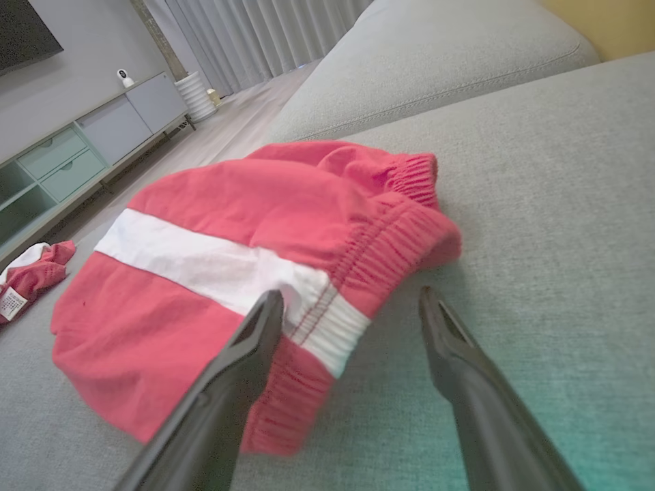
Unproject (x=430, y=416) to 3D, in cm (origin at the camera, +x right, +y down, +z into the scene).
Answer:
(3.5, 5.9, 11.0)

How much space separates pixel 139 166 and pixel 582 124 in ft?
10.067

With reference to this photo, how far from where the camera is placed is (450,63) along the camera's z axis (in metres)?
0.496

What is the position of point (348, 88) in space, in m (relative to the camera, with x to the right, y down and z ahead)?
(0.037, -0.261, 0.581)

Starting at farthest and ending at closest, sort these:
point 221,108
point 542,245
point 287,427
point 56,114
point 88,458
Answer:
point 221,108, point 56,114, point 88,458, point 542,245, point 287,427

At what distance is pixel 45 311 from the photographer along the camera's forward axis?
1.062 feet

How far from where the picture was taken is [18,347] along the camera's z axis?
0.955 ft

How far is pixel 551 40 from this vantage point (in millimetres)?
451

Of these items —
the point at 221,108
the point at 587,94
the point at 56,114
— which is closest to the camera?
the point at 587,94

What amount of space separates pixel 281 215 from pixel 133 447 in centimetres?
13.2

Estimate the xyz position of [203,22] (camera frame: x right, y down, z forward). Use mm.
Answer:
(-1207, -2176, 3479)

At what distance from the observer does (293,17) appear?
10.794 feet

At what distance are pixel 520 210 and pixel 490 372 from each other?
117 mm

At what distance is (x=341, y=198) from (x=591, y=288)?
0.332ft

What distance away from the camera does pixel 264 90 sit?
10.595 feet

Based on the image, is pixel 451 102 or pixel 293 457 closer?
pixel 293 457

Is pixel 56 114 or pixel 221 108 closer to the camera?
pixel 56 114

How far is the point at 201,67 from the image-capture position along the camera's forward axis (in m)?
3.744

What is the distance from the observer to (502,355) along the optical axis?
0.372 ft

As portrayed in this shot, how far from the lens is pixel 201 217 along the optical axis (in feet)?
0.665

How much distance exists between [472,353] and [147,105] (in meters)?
3.093

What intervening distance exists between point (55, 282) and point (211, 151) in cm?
200.9

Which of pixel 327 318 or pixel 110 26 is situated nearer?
pixel 327 318
